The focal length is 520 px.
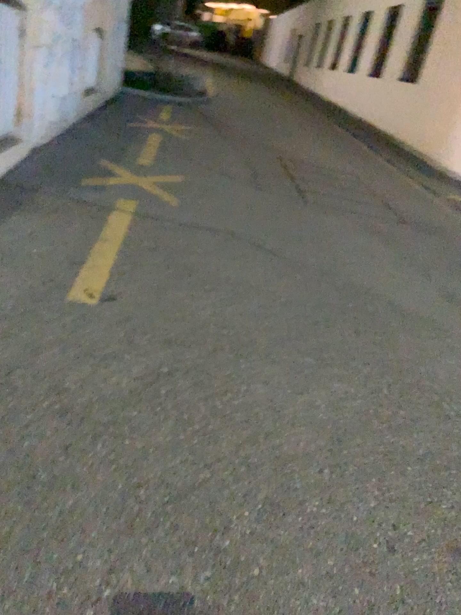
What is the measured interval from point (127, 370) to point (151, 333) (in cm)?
32

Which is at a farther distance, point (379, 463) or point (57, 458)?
point (379, 463)

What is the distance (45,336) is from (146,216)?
1.86m

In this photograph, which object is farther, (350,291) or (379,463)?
(350,291)

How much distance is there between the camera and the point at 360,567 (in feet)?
5.26

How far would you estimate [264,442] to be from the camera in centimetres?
200

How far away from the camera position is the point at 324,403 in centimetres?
232

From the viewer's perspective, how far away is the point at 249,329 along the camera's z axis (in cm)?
275

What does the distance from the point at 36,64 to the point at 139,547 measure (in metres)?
3.89

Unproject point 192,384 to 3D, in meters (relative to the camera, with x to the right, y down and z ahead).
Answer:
(-0.16, 0.36, 2.21)

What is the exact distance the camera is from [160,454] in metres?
1.82

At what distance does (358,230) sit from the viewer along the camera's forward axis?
16.2ft

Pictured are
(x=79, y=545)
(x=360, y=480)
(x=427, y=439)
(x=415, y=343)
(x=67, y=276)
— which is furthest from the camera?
(x=415, y=343)

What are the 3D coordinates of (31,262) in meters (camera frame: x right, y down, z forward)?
(-1.09, -0.21, 2.84)

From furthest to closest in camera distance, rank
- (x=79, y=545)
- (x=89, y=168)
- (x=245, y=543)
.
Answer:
(x=89, y=168)
(x=245, y=543)
(x=79, y=545)

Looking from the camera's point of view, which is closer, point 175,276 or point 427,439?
point 427,439

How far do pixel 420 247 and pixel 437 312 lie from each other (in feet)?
4.98

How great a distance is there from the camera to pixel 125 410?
1.98 m

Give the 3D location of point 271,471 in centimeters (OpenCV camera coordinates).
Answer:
(15, 62, 187)

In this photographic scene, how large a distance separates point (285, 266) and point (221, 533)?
236cm

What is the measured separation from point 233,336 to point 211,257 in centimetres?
102

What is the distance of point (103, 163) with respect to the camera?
4.89m

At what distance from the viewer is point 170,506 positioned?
163 centimetres
